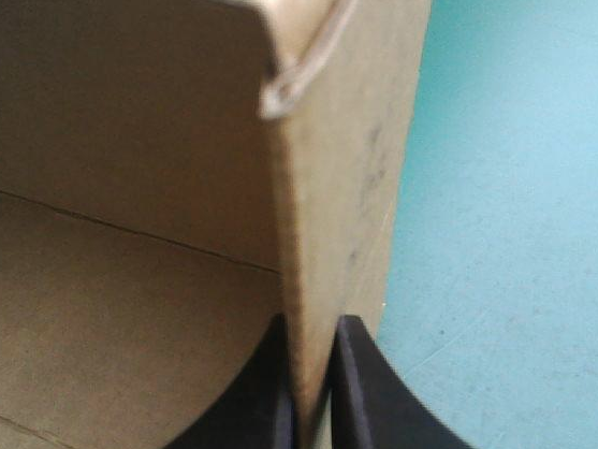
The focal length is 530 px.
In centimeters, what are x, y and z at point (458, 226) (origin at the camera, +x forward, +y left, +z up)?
(29.1, -8.8, -0.1)

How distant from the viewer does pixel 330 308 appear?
9.9 centimetres

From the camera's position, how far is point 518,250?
0.28 meters

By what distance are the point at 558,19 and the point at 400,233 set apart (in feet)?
0.75

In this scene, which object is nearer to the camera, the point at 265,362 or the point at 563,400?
the point at 265,362

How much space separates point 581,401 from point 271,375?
20.3 cm

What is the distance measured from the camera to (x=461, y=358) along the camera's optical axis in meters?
0.25

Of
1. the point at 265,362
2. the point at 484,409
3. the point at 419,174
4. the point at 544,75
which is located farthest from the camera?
the point at 544,75

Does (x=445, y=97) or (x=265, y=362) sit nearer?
(x=265, y=362)

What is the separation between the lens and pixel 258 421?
77 mm

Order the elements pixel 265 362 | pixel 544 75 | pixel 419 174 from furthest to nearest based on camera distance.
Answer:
pixel 544 75
pixel 419 174
pixel 265 362

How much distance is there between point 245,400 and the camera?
0.08m

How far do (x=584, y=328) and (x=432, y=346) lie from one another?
0.243 ft

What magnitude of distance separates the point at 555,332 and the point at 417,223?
86mm

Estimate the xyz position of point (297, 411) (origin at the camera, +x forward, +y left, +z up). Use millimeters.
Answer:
(95, 0, -33)

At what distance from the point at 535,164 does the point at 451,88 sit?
78 mm

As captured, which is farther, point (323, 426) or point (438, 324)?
point (438, 324)

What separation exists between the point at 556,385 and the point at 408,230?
4.01 inches

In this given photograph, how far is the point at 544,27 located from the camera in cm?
38.4

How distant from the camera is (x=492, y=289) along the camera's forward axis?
10.58 inches

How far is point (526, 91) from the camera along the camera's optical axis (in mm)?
346

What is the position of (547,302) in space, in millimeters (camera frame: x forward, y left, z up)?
(264, -123, -39)

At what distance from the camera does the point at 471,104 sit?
342mm
